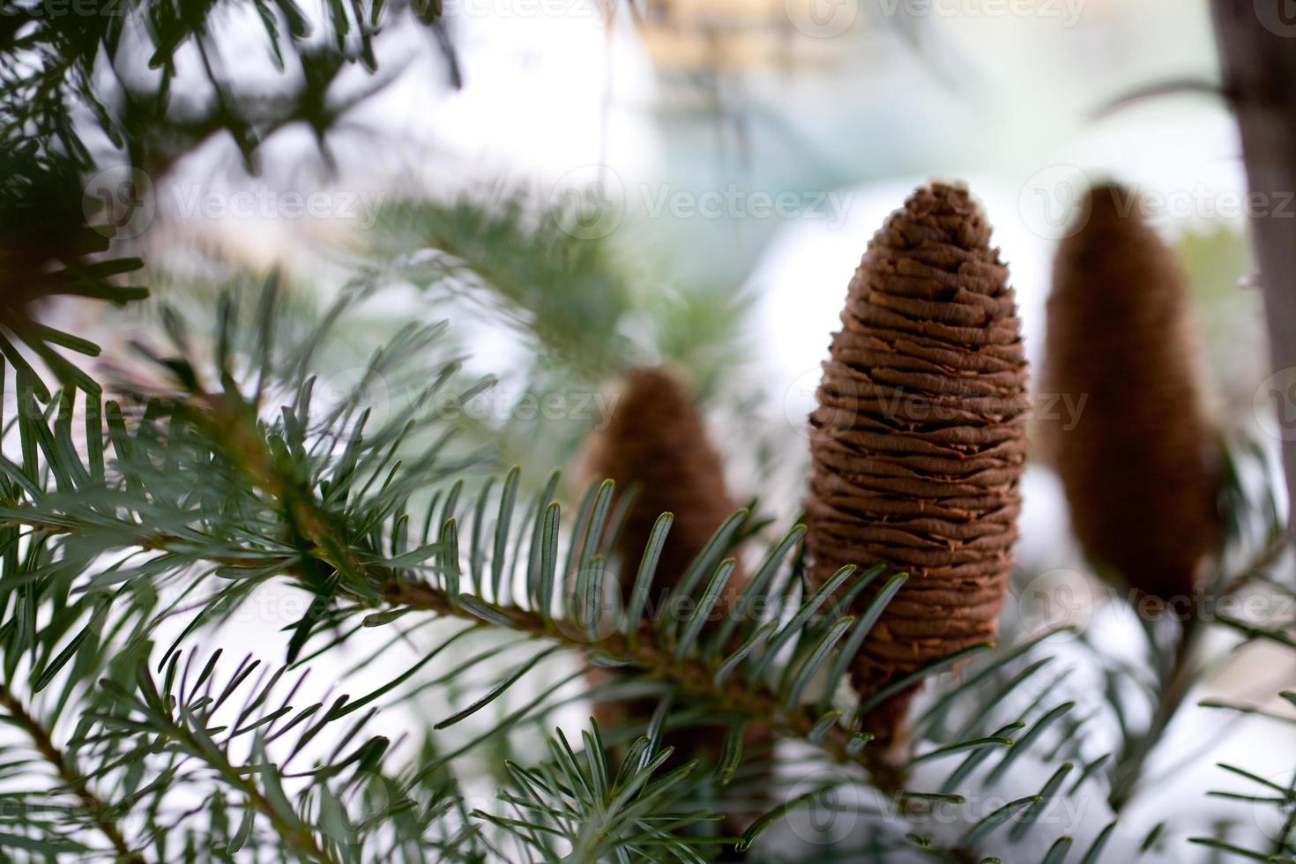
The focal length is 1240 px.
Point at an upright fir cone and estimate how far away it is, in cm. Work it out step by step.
Pixel: (923, 439)
Opposite edges: (896, 739), (934, 182)
Size in the image = sqrt((934 - 896)**2 + (739 - 182)**2) = 558 px
Physical size ~ 10.3 cm
Distance from the camera = focal length * physical size / size in the image = 1240 * 10.3 / 558 = 22.9 cm
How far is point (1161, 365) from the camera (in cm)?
30.2
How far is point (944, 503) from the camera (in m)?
0.229
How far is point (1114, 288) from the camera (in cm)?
30.3
